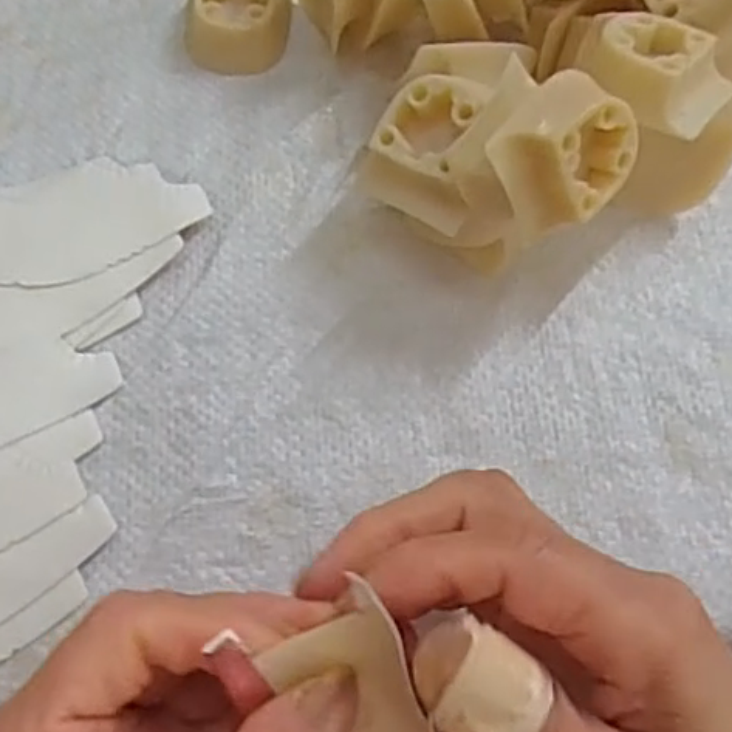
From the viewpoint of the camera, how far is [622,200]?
31.6 centimetres

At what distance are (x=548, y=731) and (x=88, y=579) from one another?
146 mm

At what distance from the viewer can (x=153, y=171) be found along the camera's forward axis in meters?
0.315

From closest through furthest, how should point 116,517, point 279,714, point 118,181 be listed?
point 279,714 → point 116,517 → point 118,181

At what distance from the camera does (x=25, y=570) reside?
266 millimetres

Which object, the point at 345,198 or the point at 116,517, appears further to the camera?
the point at 345,198

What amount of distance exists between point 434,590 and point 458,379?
0.119 m

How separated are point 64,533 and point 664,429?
0.191 m

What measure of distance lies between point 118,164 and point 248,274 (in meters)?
0.064

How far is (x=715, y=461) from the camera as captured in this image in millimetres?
297

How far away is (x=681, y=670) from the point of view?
0.184 m

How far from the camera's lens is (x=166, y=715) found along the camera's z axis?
21.5cm

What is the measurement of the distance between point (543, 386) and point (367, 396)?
0.189 ft

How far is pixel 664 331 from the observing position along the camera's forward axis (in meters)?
0.310

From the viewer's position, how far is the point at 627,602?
0.612 feet

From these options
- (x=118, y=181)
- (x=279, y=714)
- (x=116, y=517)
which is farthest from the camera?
(x=118, y=181)

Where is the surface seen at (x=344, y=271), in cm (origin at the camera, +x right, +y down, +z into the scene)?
(-0.8, -3.2, 31.0)

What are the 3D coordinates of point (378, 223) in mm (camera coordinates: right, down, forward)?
(4, -49, 315)

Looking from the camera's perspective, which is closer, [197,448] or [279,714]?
[279,714]

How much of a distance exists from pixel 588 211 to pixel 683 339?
0.234 feet

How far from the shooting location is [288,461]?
0.287 metres

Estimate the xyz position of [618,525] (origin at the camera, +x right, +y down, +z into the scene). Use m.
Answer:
(0.077, 0.049, 0.289)

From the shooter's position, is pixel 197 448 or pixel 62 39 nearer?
pixel 197 448
